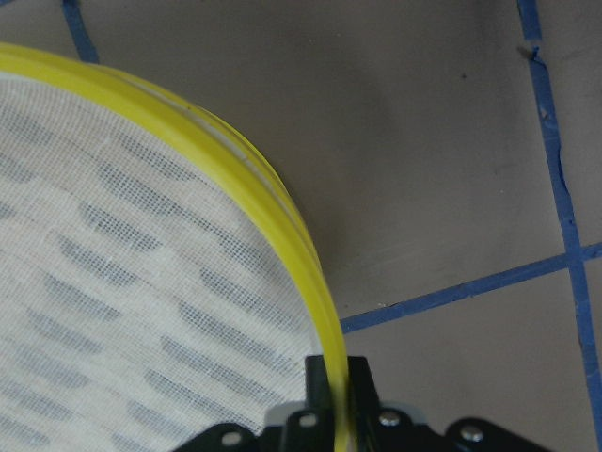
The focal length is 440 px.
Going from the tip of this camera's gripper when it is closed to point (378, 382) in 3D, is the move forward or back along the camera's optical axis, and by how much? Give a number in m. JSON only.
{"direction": "forward", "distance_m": 0.128}

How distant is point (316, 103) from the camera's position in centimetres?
25.2

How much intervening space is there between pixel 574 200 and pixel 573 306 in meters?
0.070

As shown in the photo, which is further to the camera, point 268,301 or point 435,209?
point 435,209

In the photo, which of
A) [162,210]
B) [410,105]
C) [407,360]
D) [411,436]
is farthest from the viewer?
[407,360]

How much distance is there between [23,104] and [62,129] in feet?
0.045

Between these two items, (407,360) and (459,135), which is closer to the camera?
(459,135)

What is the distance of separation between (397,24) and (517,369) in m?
0.231

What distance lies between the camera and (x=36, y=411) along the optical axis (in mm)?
172

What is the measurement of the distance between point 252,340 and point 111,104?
96mm

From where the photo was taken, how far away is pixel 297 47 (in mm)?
246

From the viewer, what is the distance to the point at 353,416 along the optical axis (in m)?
0.136

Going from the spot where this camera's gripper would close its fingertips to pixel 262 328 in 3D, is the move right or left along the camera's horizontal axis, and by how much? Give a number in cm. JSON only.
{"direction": "left", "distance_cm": 2.7}

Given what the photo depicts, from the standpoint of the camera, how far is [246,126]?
0.830 ft

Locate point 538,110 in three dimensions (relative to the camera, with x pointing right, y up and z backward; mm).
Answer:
(139, 68, -257)

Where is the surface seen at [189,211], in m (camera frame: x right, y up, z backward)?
(-0.040, 0.005, -0.154)

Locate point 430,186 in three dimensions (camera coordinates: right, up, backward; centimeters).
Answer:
(7.7, 2.4, -26.4)

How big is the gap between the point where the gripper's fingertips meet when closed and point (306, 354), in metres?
0.015

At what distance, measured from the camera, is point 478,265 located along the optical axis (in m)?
0.274

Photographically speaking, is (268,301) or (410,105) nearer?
(268,301)

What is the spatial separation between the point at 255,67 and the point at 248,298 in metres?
0.144

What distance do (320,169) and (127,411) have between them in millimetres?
159

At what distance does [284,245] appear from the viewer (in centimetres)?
12.5

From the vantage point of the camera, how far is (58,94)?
5.49 inches

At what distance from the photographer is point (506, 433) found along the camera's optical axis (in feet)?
0.347

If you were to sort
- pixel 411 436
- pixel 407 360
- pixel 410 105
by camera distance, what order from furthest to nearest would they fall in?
1. pixel 407 360
2. pixel 410 105
3. pixel 411 436

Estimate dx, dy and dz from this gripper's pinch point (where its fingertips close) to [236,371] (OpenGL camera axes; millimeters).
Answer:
(-37, 2, -9)
